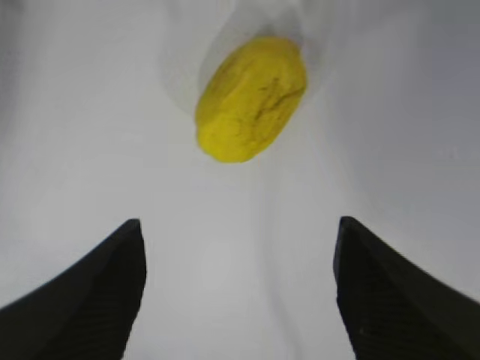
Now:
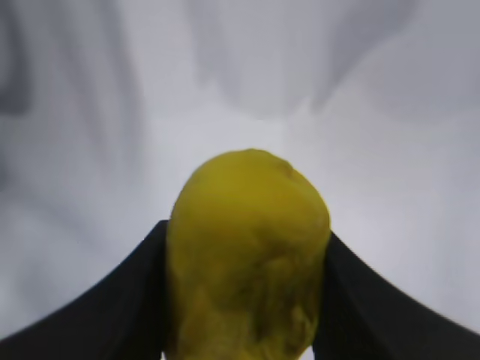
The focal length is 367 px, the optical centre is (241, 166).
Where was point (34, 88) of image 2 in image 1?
out of view
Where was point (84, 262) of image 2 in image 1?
out of view
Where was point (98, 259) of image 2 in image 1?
out of view
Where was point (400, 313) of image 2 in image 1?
on the gripper
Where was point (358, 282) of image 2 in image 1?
on the gripper
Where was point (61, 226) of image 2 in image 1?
out of view
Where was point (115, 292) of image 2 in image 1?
on the gripper
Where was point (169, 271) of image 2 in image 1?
on the gripper
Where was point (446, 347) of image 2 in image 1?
on the gripper
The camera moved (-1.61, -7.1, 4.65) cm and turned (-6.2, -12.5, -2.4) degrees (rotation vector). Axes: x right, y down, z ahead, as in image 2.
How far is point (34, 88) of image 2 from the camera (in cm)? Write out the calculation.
Same point in image 1: out of view, so can't triangulate
Depth by eye ≈ 22.3 cm
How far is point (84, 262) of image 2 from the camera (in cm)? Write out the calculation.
Same point in image 1: out of view, so can't triangulate
Depth by eye ≈ 29.2 cm
